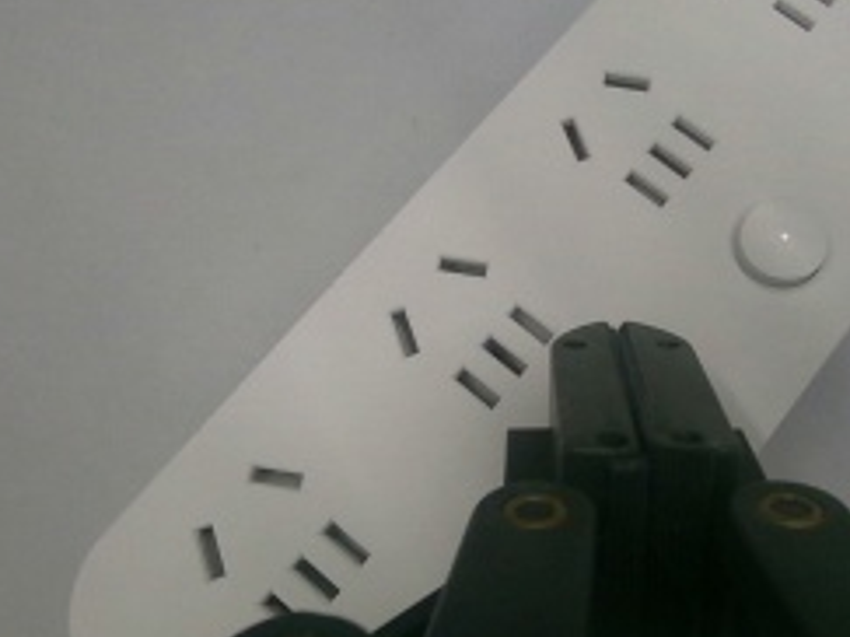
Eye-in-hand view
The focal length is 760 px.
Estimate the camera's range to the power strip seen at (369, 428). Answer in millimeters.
Approximately 115 millimeters.

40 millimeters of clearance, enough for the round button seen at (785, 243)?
Yes

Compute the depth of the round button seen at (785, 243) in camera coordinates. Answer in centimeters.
Roughly 12.0 centimeters from the viewpoint.

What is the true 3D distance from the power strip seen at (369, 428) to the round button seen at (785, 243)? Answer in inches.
Roughly 2.8 inches.

